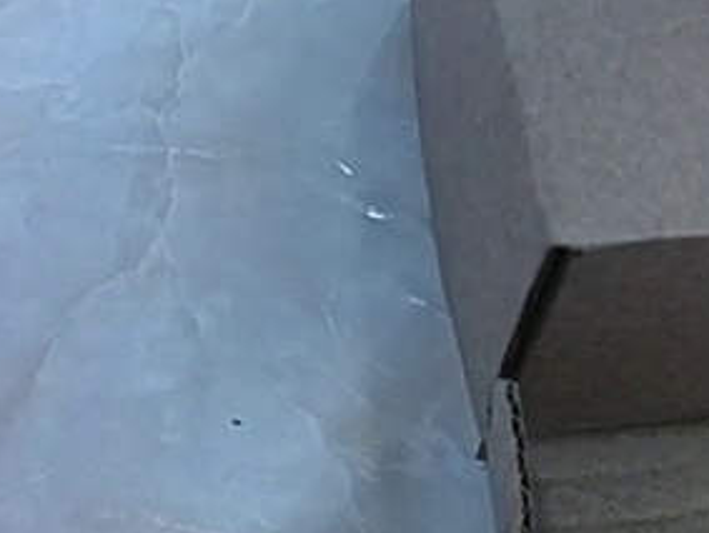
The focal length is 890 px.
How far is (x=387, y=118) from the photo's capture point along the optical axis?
0.164 metres

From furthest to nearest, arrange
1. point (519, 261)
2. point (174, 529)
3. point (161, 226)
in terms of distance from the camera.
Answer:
point (161, 226) → point (174, 529) → point (519, 261)

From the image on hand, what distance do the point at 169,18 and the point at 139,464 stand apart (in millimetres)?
93

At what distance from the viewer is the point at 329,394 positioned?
0.136 m

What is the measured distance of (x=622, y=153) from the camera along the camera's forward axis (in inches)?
3.39

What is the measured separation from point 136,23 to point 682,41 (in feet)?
0.392

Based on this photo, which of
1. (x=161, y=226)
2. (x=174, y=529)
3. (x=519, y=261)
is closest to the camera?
(x=519, y=261)

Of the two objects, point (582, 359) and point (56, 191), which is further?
point (56, 191)

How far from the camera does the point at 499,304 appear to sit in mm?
106

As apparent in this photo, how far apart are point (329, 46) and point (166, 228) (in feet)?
0.169

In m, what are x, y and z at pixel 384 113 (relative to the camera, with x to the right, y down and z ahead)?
(0.005, -0.029, 0.164)

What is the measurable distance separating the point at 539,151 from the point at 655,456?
6.4cm

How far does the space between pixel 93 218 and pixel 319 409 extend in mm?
52

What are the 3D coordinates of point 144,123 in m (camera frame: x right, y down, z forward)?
(-0.040, -0.026, 0.162)

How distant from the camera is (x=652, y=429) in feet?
0.423

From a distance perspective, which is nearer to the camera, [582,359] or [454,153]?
[582,359]

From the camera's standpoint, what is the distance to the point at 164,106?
0.165 m

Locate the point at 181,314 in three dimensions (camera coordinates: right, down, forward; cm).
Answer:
(-2.8, 0.8, 14.3)

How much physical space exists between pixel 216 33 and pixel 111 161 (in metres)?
0.037

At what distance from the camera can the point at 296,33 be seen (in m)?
0.175

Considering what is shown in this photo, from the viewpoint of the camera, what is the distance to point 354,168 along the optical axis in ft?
0.519

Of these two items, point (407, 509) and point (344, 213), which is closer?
point (407, 509)

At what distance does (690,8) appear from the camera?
0.096m
